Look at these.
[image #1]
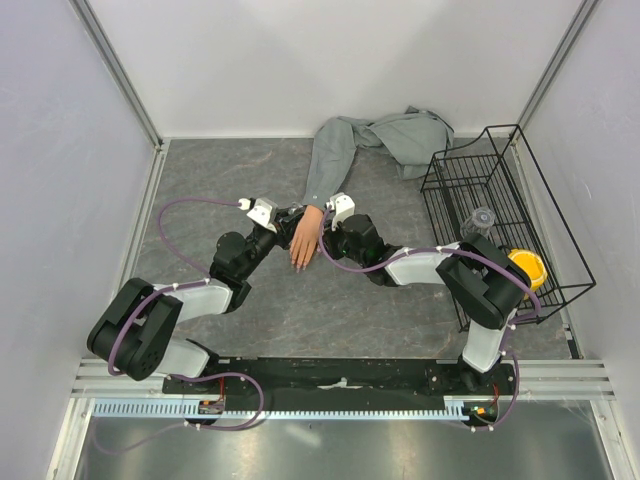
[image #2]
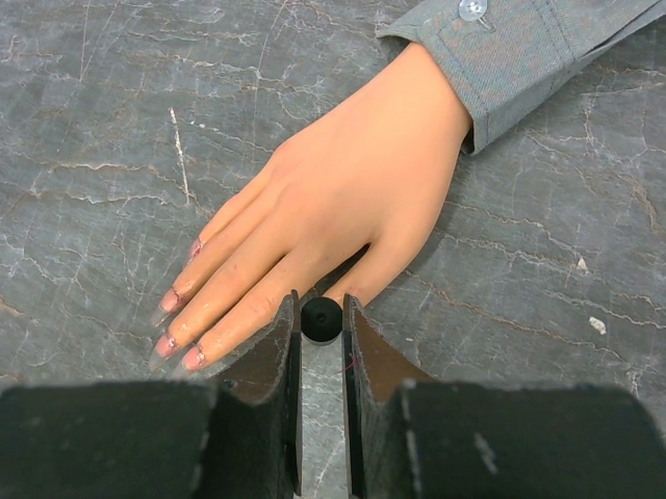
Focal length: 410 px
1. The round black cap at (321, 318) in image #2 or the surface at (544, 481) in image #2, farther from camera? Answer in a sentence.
Ranking the round black cap at (321, 318) in image #2 and the surface at (544, 481) in image #2 by depth, the farther comes out as the round black cap at (321, 318) in image #2.
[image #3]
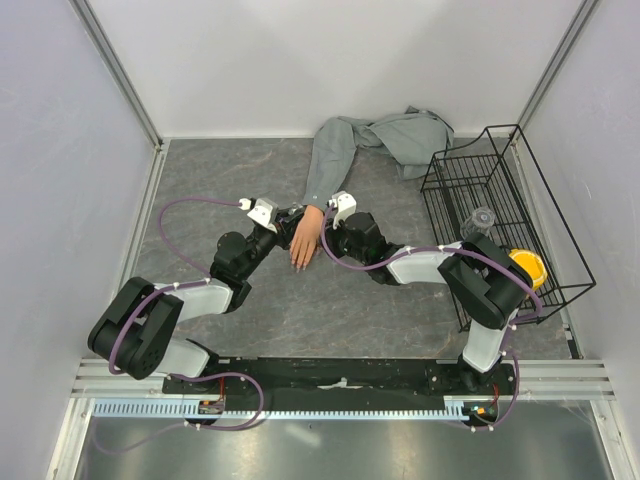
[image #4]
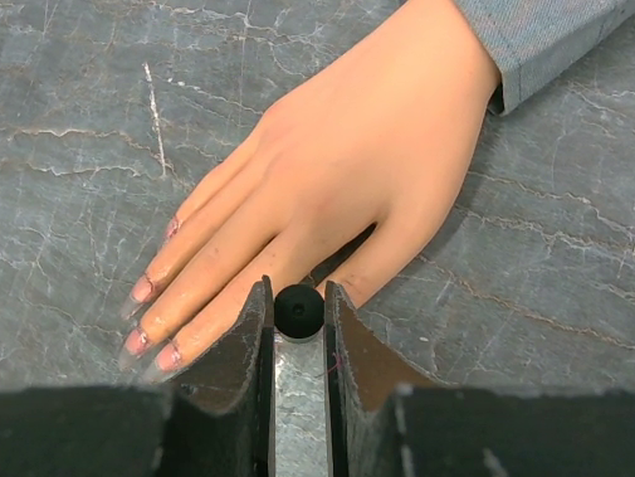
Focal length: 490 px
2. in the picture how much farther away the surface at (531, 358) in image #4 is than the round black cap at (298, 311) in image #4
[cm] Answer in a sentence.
Depth-wise, the surface at (531, 358) in image #4 exceeds the round black cap at (298, 311) in image #4 by 4.7 cm.
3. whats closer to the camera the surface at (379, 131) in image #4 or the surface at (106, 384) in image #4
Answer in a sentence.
From the camera's viewpoint, the closer of the surface at (379, 131) in image #4 and the surface at (106, 384) in image #4 is the surface at (379, 131) in image #4.
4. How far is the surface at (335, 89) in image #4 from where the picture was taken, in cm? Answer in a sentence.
Judging by eye, the surface at (335, 89) in image #4 is 18.9 cm from the camera.
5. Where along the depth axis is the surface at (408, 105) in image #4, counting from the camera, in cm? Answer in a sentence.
The surface at (408, 105) in image #4 appears at a camera distance of 17.6 cm.
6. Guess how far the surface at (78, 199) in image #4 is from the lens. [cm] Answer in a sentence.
The depth at the surface at (78, 199) in image #4 is 24.2 cm.
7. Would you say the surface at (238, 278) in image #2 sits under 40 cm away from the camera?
yes
